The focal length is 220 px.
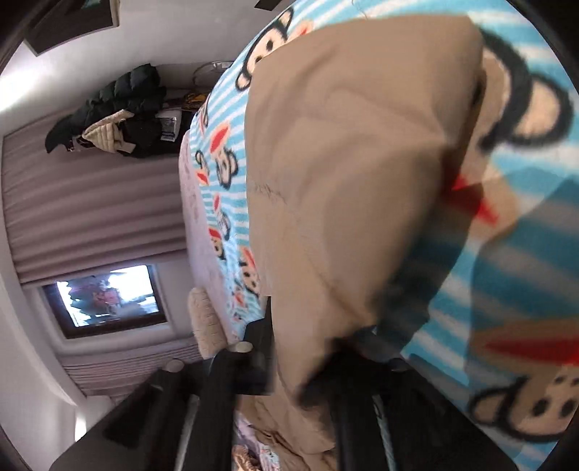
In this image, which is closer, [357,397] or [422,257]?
[357,397]

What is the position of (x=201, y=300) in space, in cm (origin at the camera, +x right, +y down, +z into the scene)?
(-30.6, 19.8, 77.3)

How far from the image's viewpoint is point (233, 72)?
171mm

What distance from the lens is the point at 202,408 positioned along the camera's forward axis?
49mm

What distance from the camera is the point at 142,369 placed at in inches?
64.83

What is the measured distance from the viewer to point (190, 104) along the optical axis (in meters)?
1.175

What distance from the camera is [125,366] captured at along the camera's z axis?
1594 mm

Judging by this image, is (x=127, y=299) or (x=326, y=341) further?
(x=127, y=299)

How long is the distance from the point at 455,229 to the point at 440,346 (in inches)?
2.17

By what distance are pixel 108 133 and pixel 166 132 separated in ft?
1.391

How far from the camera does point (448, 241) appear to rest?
0.068 m

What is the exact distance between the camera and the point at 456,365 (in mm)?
69

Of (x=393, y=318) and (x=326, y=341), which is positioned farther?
(x=393, y=318)

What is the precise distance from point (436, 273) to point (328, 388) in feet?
0.204

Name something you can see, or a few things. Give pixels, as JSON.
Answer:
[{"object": "window", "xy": [109, 297]}, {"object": "sleeve", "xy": [347, 181]}]

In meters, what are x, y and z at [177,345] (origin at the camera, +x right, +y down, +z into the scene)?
(-1.043, 0.960, 1.850)

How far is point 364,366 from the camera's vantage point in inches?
2.74

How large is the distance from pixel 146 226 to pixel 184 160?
106.9cm
